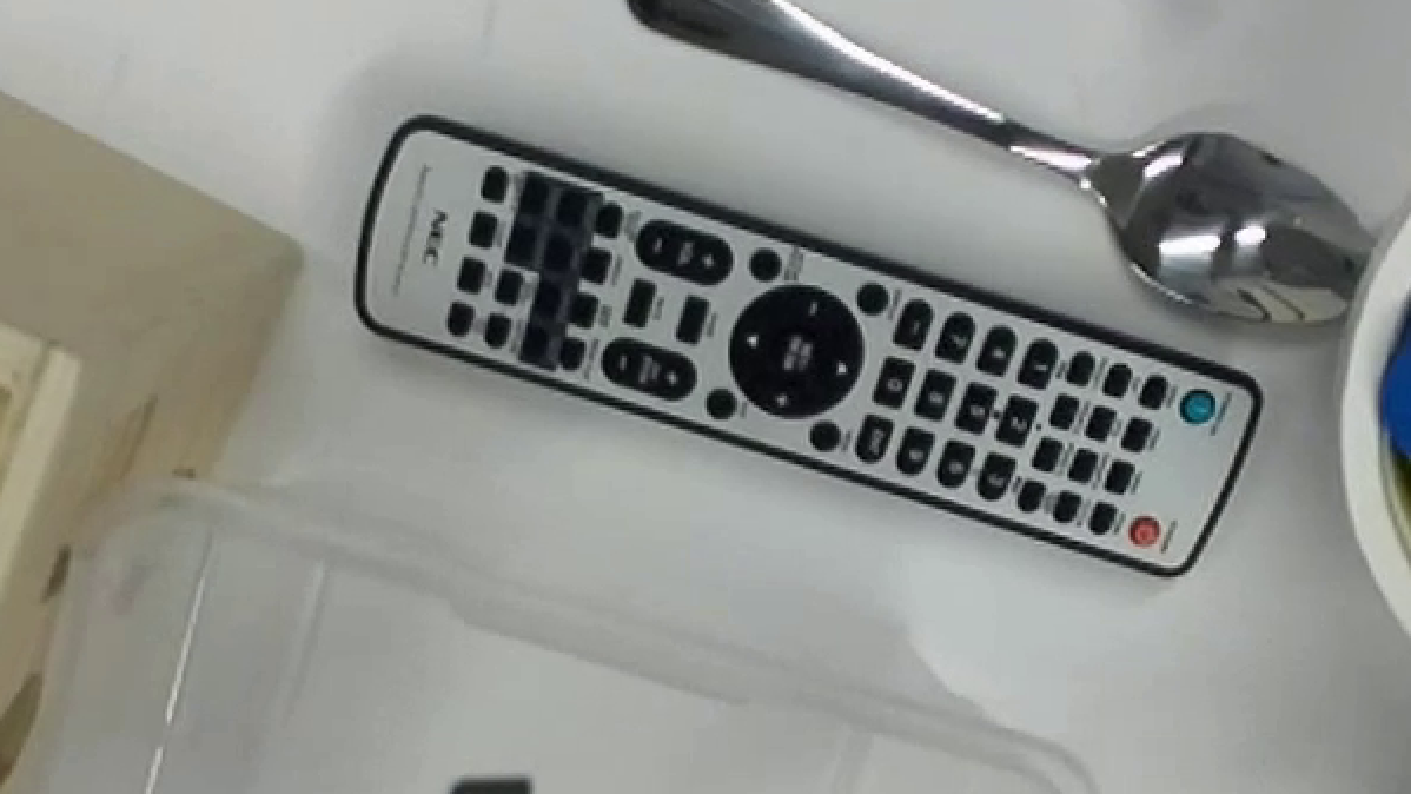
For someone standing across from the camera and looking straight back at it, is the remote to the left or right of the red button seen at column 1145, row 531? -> right
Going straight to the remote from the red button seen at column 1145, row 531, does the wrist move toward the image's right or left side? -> left
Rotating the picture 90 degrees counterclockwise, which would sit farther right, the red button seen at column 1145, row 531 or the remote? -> the red button
